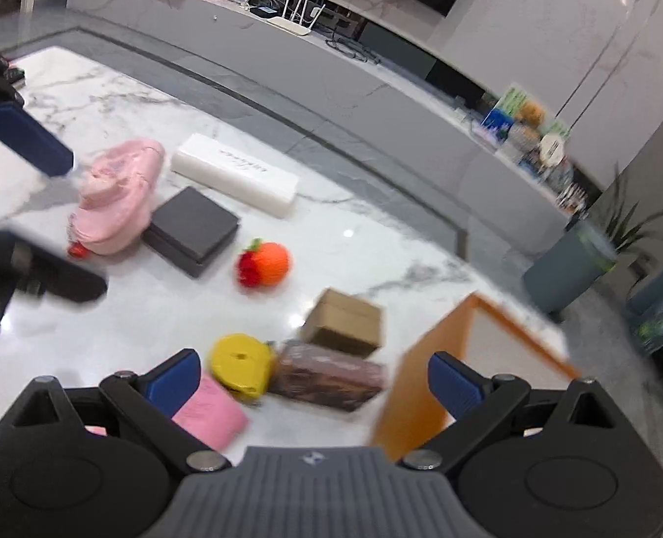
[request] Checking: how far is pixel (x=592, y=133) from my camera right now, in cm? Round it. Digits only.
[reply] 139
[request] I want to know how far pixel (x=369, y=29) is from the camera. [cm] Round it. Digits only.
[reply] 149
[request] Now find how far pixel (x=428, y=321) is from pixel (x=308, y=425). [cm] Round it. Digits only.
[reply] 21
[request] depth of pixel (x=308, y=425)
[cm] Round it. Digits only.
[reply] 29
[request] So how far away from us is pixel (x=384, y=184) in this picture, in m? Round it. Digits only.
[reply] 1.42
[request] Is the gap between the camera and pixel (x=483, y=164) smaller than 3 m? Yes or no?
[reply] yes
